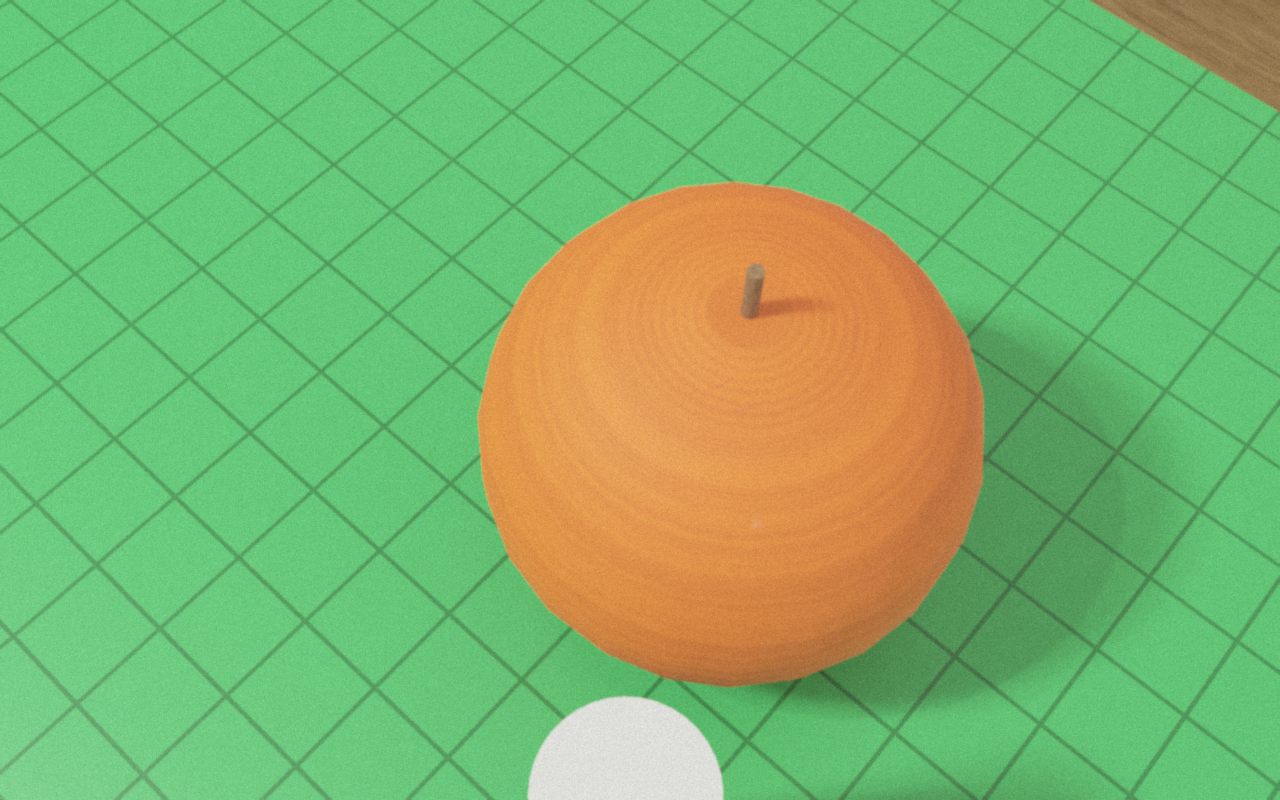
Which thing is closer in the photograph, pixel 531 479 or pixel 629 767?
pixel 629 767

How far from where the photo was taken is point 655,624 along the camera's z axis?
0.187m

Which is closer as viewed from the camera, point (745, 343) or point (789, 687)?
point (745, 343)

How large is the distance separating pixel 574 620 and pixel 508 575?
0.045 m

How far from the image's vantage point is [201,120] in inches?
11.48

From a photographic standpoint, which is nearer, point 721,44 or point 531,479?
point 531,479

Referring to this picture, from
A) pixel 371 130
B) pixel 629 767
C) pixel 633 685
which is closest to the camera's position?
pixel 629 767

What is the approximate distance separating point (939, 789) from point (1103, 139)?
0.499ft

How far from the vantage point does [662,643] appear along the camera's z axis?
19.0 centimetres

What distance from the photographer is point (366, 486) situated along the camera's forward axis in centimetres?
25.0

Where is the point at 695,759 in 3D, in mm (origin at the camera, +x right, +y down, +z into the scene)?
(6, 41, 149)

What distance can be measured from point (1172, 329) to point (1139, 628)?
0.067 meters

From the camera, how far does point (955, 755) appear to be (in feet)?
0.748

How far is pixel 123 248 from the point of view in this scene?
0.275 m

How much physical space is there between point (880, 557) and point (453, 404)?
0.347ft

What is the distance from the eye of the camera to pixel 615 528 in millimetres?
181

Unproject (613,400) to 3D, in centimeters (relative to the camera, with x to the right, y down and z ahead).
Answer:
(-0.4, 0.0, 18.0)

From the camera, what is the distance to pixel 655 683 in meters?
0.233

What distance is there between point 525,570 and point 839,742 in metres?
0.068

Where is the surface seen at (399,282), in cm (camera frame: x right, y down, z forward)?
(-5.0, -2.4, 27.2)

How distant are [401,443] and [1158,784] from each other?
5.93 inches

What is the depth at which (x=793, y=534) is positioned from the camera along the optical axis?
0.177 meters

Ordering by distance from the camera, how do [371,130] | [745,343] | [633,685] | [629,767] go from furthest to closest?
[371,130] > [633,685] > [745,343] > [629,767]
